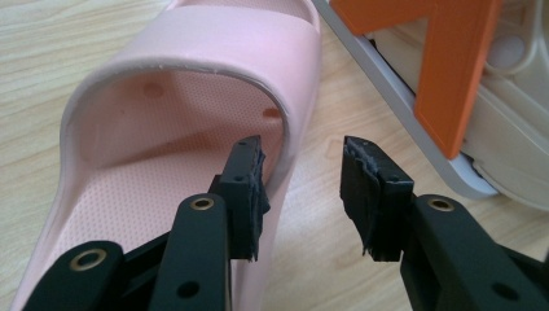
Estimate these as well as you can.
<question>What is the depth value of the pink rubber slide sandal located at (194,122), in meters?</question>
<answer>Looks like 0.153 m.</answer>
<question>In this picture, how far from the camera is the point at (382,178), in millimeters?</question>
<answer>Maybe 77 mm.</answer>
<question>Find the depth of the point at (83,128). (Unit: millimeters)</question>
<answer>That's 107 mm.</answer>
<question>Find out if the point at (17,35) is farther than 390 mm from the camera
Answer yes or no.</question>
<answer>no</answer>
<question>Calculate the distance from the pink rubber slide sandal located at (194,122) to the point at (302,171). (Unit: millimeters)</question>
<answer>Roughly 67 mm in a straight line.</answer>
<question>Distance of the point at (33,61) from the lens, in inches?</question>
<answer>Maybe 6.5 in.</answer>
